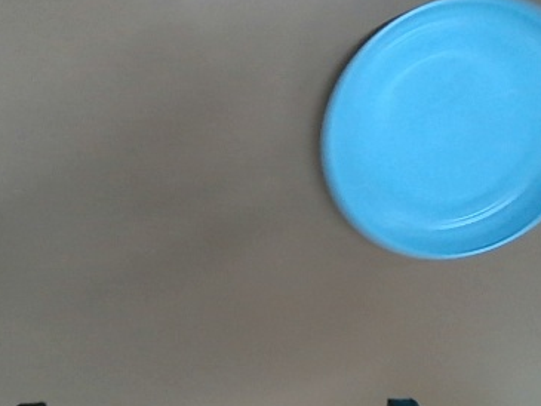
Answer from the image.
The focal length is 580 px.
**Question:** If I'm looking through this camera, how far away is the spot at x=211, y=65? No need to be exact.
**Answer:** approximately 17 in

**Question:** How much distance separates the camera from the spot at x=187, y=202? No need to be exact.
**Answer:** approximately 18 in

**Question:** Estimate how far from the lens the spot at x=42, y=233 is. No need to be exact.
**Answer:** approximately 18 in

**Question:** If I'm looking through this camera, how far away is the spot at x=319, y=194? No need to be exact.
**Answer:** approximately 18 in

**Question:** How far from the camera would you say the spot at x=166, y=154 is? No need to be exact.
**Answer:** approximately 17 in

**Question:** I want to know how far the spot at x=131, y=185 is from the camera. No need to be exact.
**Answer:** approximately 18 in

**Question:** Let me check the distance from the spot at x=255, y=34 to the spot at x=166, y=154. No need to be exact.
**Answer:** approximately 4 in

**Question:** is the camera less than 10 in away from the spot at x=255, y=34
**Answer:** no

